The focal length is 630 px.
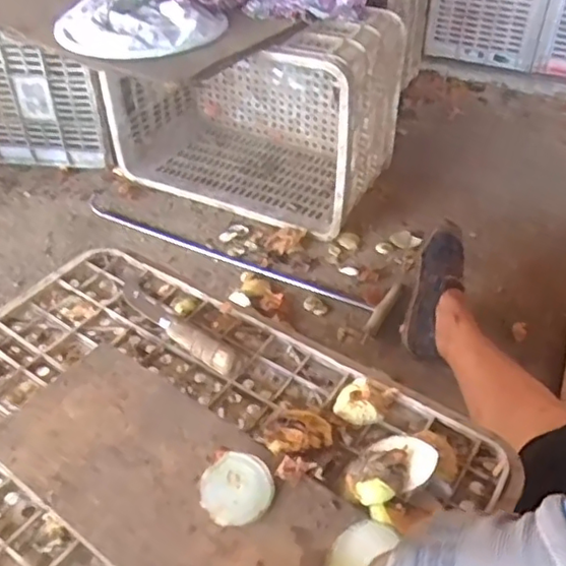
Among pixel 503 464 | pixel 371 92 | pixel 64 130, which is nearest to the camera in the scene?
pixel 503 464

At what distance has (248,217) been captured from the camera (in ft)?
3.880

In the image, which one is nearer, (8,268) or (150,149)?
(8,268)

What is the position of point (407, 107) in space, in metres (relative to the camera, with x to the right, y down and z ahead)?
(0.302, -0.424, 1.513)

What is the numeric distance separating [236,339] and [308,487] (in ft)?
0.561

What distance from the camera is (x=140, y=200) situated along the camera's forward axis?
1.228 metres

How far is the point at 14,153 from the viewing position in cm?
127.0

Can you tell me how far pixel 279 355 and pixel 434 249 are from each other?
2.097 ft

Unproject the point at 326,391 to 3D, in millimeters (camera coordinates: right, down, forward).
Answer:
(39, 96, 559)

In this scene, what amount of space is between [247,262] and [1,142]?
0.575 metres

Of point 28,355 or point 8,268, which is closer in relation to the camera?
point 28,355

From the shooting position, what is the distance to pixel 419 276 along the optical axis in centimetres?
110.9

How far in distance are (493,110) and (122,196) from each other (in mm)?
918

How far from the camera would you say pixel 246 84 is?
1.321 metres

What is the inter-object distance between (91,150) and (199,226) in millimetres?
286

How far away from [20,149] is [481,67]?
1.101 meters

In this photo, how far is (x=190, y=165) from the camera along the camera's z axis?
1.316 m

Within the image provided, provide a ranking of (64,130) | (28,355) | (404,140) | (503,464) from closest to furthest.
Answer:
(503,464) → (28,355) → (64,130) → (404,140)

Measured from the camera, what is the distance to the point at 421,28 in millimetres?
1474

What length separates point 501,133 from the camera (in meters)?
1.478

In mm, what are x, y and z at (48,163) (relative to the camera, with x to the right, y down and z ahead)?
(-475, -243, 1276)

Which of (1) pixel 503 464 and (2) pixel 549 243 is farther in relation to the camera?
(2) pixel 549 243

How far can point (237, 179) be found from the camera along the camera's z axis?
1279mm
